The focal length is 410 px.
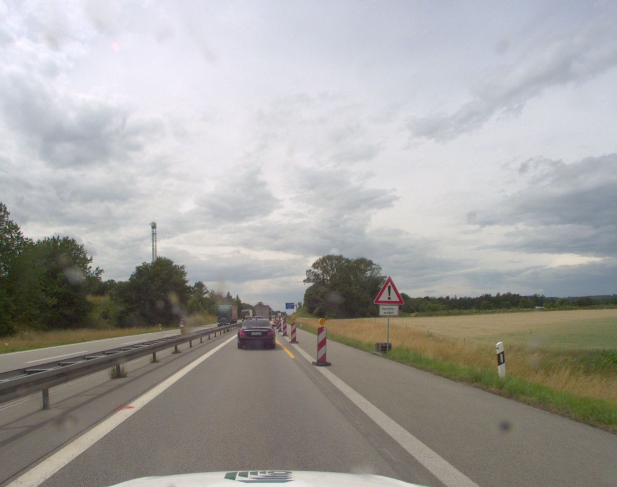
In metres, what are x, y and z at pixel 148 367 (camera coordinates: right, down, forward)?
(-5.44, 4.09, 12.97)

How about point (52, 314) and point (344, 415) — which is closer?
point (344, 415)

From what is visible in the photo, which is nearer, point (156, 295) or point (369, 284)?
point (369, 284)

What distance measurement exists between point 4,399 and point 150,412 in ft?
6.83

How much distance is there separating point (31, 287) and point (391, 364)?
50.6 m

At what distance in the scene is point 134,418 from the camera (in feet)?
18.6

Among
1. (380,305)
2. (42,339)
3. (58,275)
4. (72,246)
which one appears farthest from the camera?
(72,246)

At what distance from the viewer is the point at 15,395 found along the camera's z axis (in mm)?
5348

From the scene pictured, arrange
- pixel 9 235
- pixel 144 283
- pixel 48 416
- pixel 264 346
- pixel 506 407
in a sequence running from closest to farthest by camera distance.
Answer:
pixel 48 416 → pixel 506 407 → pixel 264 346 → pixel 9 235 → pixel 144 283

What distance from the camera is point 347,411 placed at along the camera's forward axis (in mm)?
6337

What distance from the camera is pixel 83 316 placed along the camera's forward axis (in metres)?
60.8

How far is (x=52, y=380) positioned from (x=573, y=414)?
8370 millimetres

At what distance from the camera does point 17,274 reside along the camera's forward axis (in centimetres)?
4496

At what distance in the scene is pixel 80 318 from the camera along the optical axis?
59879mm

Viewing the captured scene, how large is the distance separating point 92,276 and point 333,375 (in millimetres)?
65013

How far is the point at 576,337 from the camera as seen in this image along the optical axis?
3921 centimetres

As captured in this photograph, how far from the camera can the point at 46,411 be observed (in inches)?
252

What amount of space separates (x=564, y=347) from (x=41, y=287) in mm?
54110

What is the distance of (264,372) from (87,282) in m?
59.0

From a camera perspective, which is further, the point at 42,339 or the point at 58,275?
the point at 58,275

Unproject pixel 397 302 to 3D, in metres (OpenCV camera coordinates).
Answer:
(3.28, 2.26, 16.03)

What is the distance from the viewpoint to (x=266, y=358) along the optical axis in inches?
582

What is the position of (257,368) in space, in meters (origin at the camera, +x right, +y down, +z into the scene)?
(-1.53, 3.65, 11.76)
